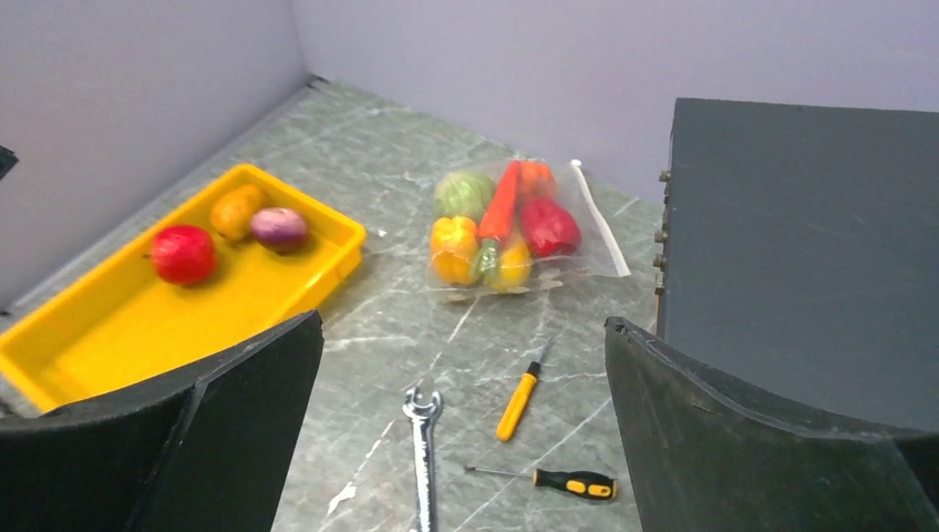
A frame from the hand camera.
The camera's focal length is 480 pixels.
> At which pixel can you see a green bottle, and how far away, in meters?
Not visible
> Point to the zip-top bag, then give the depth in meters.
(587, 253), 0.69 m
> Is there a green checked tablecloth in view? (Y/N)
N
> Locate a yellow tray and estimate the distance from the camera (meters).
(100, 331), 0.61 m
> Give a pixel on the zipper, and its distance along the optical axis in meters.
(599, 216), 0.72 m
> Where in the image do you see the wrench, and how far from the camera (in meters)?
(420, 453), 0.52 m
